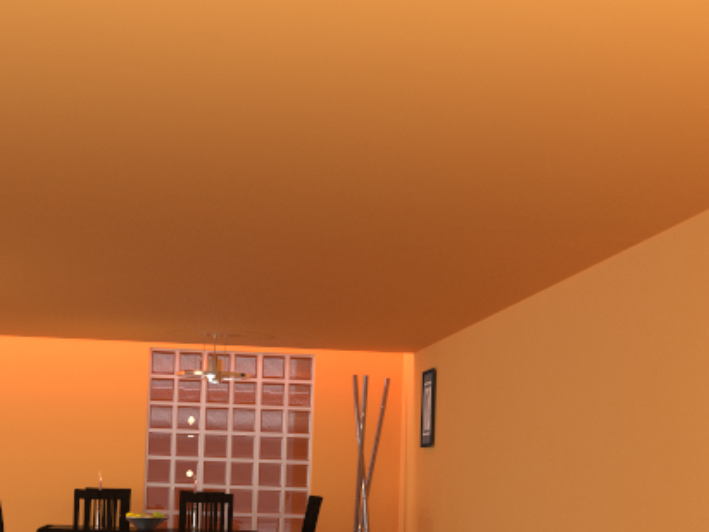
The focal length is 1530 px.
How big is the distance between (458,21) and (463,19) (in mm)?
14

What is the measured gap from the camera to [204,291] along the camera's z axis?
684cm

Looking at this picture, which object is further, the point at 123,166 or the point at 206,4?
the point at 123,166

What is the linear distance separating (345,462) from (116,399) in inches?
61.0

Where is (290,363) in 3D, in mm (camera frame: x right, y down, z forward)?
(-420, 643, 10049)

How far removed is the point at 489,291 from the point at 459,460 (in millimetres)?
1757

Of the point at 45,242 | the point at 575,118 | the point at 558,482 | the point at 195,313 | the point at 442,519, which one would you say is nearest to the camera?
the point at 575,118

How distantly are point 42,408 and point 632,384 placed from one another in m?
5.53

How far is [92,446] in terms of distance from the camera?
9.80 metres

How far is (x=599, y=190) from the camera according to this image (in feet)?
14.1

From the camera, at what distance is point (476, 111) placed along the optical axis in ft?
11.3

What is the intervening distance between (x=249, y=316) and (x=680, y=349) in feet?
11.6

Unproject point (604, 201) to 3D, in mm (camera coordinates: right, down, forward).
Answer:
(720, -183, 4442)

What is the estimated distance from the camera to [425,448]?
9.11 m

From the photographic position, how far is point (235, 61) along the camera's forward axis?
3103mm

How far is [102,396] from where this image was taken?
9846mm

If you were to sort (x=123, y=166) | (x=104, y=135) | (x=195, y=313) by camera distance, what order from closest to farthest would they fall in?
(x=104, y=135) → (x=123, y=166) → (x=195, y=313)

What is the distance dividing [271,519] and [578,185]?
6.07 meters

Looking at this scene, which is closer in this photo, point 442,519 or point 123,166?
point 123,166

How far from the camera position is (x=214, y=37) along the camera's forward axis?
2.94 metres

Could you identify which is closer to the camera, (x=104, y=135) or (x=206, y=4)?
(x=206, y=4)

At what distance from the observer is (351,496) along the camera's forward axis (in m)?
9.96

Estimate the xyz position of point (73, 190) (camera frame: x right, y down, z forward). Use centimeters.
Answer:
(-83, -22, 454)
